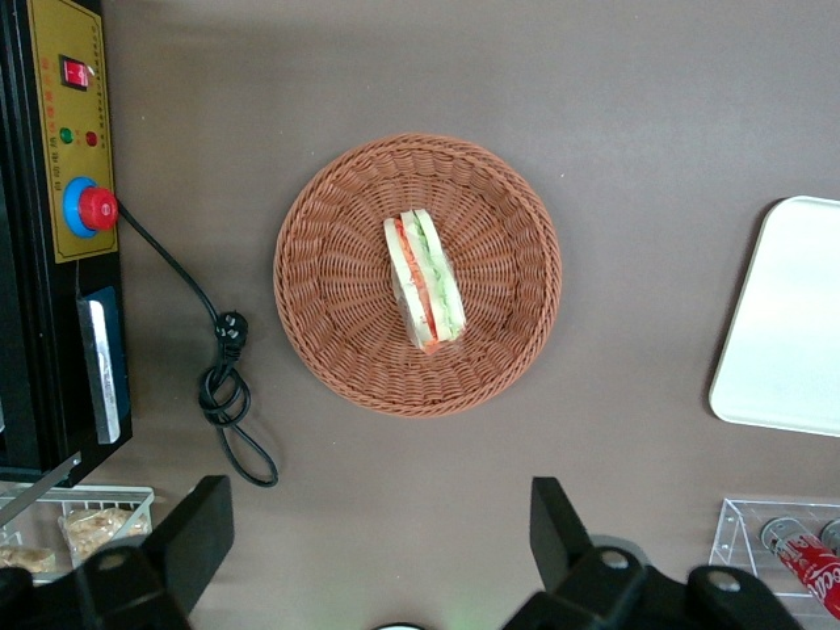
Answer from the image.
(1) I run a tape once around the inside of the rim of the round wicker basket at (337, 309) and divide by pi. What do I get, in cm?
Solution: 27.4cm
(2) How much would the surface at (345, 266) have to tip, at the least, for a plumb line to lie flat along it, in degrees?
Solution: 86 degrees
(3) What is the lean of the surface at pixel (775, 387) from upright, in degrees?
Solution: 90 degrees
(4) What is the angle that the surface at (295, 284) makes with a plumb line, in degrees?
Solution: 32 degrees
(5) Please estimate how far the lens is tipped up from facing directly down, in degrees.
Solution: 14 degrees
